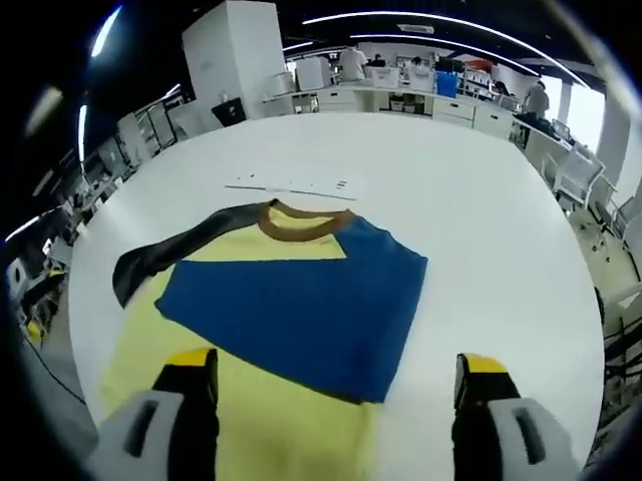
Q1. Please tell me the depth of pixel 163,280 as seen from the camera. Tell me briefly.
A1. 24 cm.

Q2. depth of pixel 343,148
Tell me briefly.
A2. 44 cm or so.

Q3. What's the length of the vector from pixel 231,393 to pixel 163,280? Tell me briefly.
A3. roughly 21 cm

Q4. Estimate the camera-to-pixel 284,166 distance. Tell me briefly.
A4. About 41 cm.

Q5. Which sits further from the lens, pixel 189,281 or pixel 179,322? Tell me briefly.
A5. Pixel 189,281, by depth.

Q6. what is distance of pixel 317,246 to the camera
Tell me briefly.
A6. 25 cm.

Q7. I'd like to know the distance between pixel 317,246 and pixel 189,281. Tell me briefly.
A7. Roughly 18 cm in a straight line.

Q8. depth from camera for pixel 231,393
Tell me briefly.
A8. I'd estimate 15 cm.

